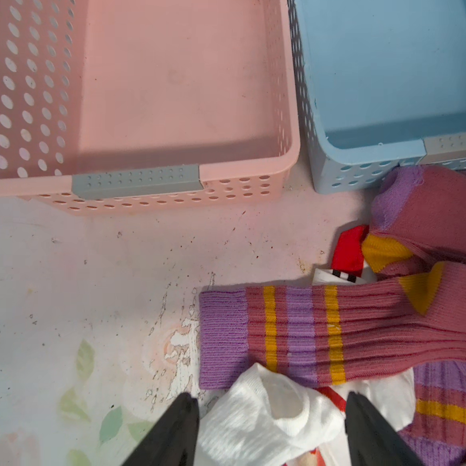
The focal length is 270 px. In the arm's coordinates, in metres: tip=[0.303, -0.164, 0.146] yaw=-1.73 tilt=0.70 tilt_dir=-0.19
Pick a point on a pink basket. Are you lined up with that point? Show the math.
Pink basket: pixel (138, 108)
Where the gripper would land if lowered vertically: (268, 347)
Gap right in the image ≈ -0.130 m
Gap up in the image ≈ 0.210 m
Image right, in the arm's axes = (cos(yaw), sin(yaw)) = (cos(-1.73), sin(-1.73)) = (-0.159, -0.987)
Image up, in the arm's axes = (-sin(yaw), cos(yaw)) = (0.987, -0.159)
Move = gap right * image right + gap up * image up = -0.130 * (-0.159, -0.987) + 0.210 * (0.987, -0.159) = (0.228, 0.095) m
Goal = tip + move = (0.303, -0.164) + (0.228, 0.095) = (0.531, -0.069) m
Distance to move = sqrt(0.228^2 + 0.095^2) = 0.247 m
Lined up (within 0.02 m)? 0.247 >= 0.02, so no
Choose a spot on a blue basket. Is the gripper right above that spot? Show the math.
Blue basket: pixel (455, 77)
Where the gripper would land if lowered vertically: (268, 347)
Gap right in the image ≈ 0.188 m
Gap up in the image ≈ 0.240 m
Image right, in the arm's axes = (cos(yaw), sin(yaw)) = (cos(-1.73), sin(-1.73)) = (-0.159, -0.987)
Image up, in the arm's axes = (-sin(yaw), cos(yaw)) = (0.987, -0.159)
Move = gap right * image right + gap up * image up = 0.188 * (-0.159, -0.987) + 0.240 * (0.987, -0.159) = (0.207, -0.224) m
Goal = tip + move = (0.303, -0.164) + (0.207, -0.224) = (0.510, -0.388) m
Distance to move = sqrt(0.207^2 + (-0.224)^2) = 0.305 m
Lined up (within 0.02 m)? 0.305 >= 0.02, so no
